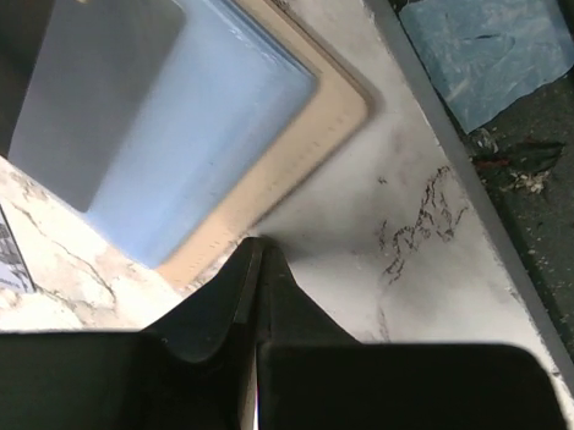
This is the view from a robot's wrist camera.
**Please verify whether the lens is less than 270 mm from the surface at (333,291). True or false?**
true

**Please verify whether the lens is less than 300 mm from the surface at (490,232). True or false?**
true

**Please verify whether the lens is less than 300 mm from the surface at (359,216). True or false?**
true

